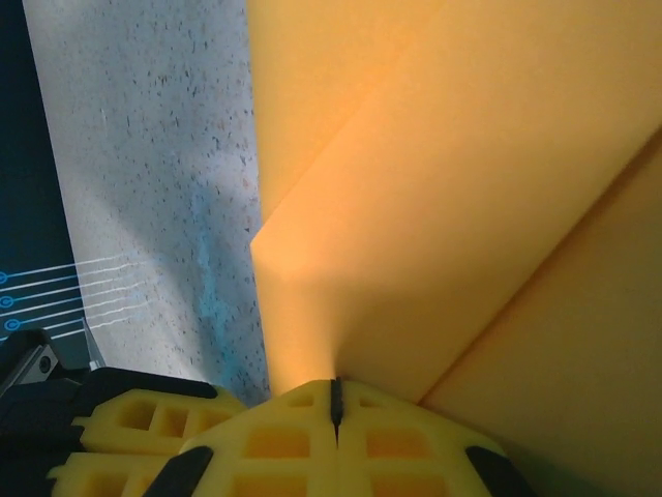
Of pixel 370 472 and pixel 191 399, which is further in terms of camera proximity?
pixel 191 399

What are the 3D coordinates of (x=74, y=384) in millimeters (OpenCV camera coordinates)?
(-77, 40, 121)

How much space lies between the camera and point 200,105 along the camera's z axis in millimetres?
132

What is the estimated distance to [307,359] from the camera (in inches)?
3.90

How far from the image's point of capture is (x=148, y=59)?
0.163 m

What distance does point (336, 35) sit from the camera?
0.238 ft

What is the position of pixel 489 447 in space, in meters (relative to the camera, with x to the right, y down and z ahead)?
(0.024, 0.030, 0.062)

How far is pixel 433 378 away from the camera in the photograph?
73 millimetres

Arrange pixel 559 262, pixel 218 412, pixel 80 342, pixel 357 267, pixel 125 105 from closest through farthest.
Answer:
pixel 559 262, pixel 357 267, pixel 218 412, pixel 125 105, pixel 80 342

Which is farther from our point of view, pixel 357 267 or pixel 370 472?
pixel 357 267

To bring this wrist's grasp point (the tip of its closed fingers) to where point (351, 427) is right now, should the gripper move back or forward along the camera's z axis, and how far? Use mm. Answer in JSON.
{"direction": "back", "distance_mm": 25}

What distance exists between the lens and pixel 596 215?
49 millimetres

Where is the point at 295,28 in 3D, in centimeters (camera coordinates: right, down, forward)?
(-0.7, -4.5, 8.1)

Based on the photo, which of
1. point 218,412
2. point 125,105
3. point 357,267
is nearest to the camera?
point 357,267

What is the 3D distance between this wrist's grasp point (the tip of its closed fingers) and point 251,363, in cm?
5.6

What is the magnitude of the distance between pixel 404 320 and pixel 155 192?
0.520 ft

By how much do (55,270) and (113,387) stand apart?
1.881ft

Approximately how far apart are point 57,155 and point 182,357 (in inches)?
15.92

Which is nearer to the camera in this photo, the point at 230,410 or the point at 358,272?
the point at 358,272

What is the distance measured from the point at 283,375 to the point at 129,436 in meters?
0.046

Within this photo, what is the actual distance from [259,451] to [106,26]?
0.738 ft

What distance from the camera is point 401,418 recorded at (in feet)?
0.234

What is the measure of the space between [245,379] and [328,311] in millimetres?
75

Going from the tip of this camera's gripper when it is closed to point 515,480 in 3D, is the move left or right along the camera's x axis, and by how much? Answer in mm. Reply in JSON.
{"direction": "right", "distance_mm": 23}

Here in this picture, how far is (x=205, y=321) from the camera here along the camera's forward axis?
6.74 inches

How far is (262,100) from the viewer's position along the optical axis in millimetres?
98

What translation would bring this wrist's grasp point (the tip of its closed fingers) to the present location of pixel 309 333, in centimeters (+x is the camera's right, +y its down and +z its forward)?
(-0.7, -1.6, 0.2)
